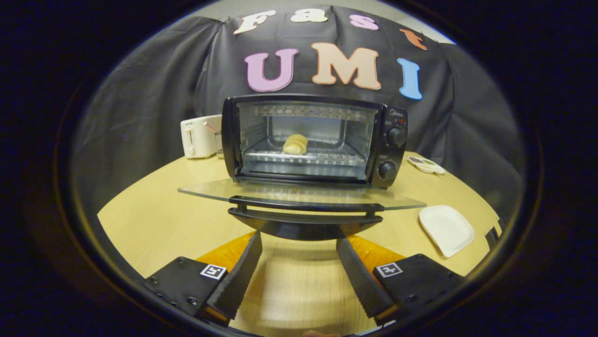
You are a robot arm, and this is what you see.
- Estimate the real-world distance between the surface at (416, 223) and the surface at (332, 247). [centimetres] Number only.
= 16.7
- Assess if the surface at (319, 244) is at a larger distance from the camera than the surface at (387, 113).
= No
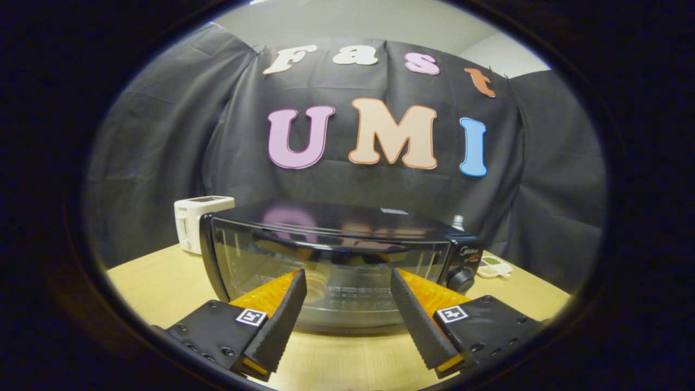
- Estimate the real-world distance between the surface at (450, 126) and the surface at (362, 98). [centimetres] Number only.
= 39.7
